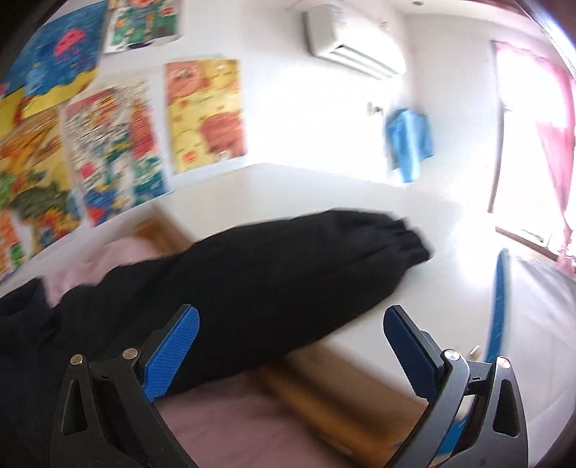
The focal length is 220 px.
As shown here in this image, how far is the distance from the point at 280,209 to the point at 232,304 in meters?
0.219

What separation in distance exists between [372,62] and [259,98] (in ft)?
2.376

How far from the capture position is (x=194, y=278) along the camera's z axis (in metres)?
0.209

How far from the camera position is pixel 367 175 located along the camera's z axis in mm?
1190

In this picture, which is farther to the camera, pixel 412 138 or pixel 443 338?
pixel 412 138

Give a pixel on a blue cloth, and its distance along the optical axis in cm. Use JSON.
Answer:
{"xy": [411, 140], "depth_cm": 126.6}

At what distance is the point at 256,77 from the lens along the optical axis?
1.912 ft

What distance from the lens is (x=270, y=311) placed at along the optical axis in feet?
0.561

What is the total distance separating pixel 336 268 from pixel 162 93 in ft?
2.035

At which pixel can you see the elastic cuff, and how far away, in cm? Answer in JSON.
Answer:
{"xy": [406, 237], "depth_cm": 21.3}

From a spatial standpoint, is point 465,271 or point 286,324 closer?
point 286,324

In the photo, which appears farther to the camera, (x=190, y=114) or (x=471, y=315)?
(x=190, y=114)

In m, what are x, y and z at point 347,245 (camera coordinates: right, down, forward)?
(0.053, 0.003, 0.202)

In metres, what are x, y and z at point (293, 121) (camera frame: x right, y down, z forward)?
(0.008, -0.449, 0.743)

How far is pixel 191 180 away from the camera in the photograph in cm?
58.7

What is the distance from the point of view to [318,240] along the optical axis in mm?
210

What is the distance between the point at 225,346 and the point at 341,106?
1.038 meters

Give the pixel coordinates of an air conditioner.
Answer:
(352, 39)

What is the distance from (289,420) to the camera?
167mm

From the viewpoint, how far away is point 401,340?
0.278 feet
